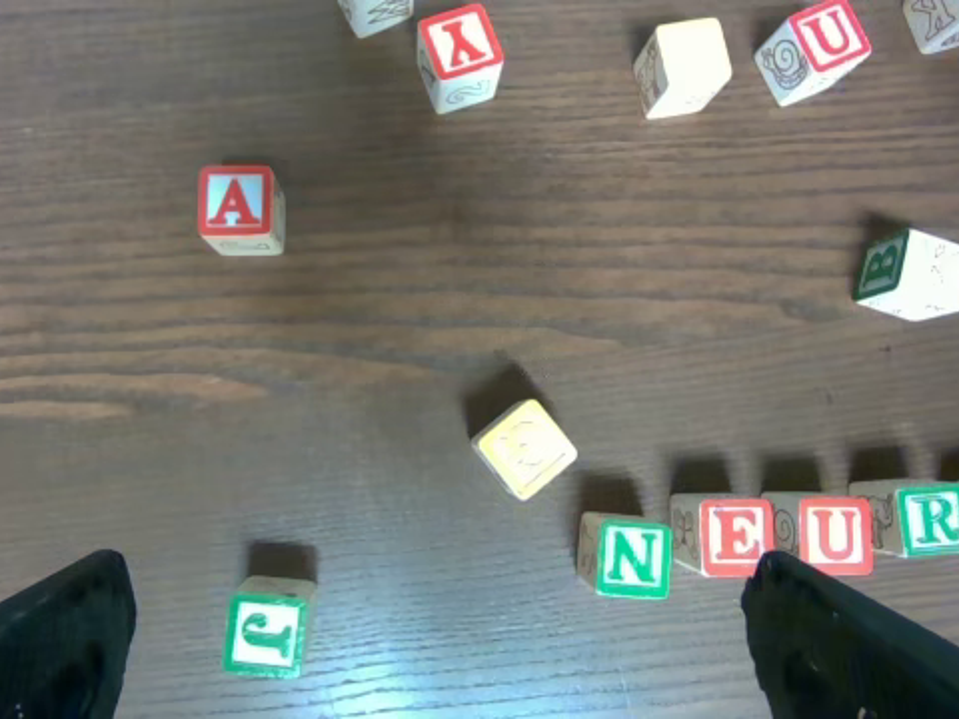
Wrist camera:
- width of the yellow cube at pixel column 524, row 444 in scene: 3.2 cm.
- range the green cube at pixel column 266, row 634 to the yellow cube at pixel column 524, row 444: 12.4 cm.
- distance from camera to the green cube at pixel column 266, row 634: 24.8 cm.
